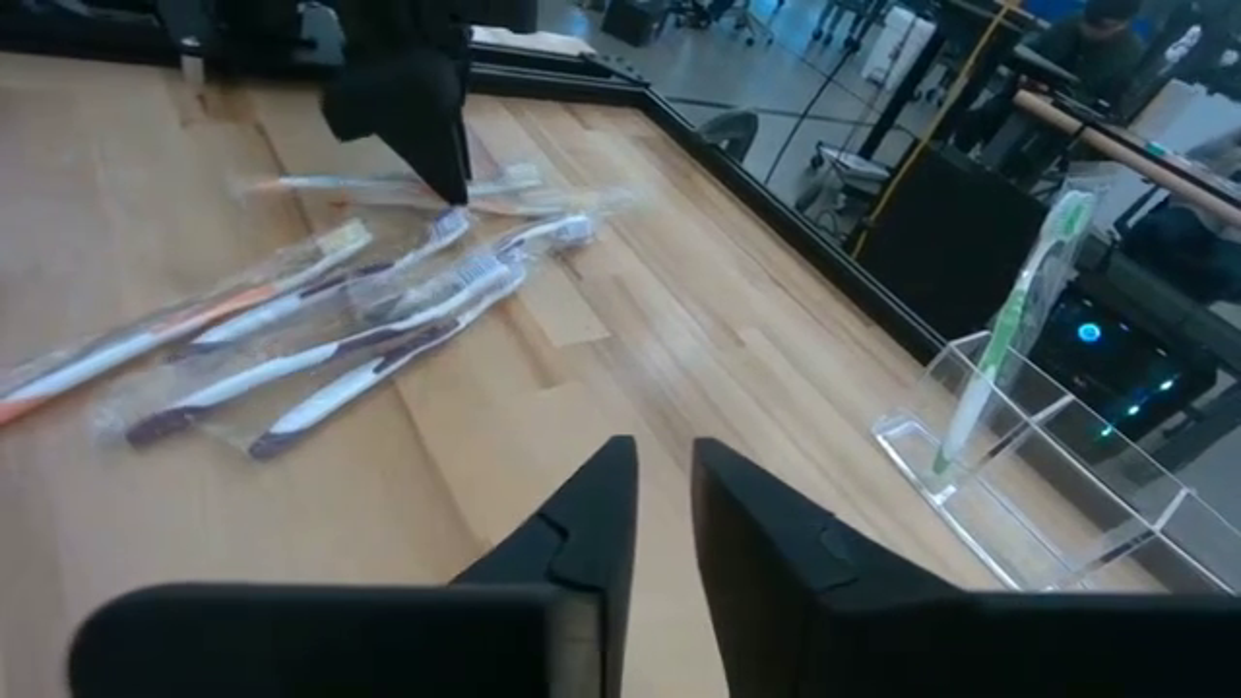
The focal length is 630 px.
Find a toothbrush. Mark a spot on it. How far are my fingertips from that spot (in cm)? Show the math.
Where the fingertips would meet: pixel (677, 461), depth ~ 10.9 cm
Toothbrush: pixel (1067, 223), depth ~ 36.5 cm
Ahead = object depth - fingertip depth = 36.5 - 10.9 = 25.6 cm
Right of the fingertips ~ 25.4 cm
Down from the fingertips ~ -9.5 cm
Distance = sqrt(ahead**2 + right**2 + down**2) = sqrt(25.6**2 + 25.4**2 + (-9.5)**2) = 37.3 cm
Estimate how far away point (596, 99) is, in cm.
64.5
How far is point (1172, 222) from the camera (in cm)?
246.5
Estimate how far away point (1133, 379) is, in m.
2.014
